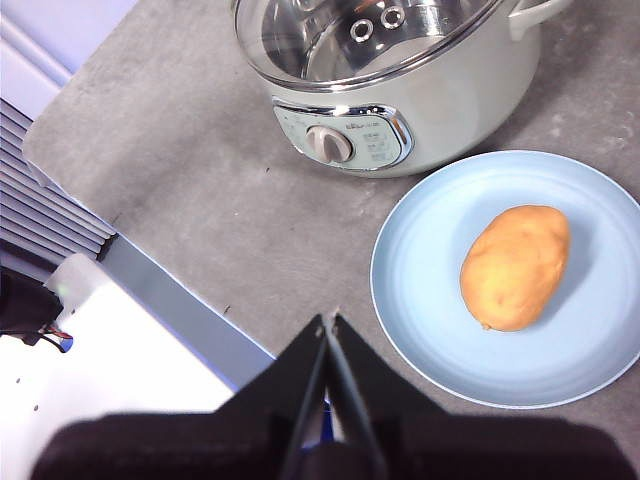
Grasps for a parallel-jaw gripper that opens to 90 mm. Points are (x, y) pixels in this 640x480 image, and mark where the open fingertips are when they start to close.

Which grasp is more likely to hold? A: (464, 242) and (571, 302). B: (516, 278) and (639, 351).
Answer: A

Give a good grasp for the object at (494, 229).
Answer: [[464, 244], [572, 299]]

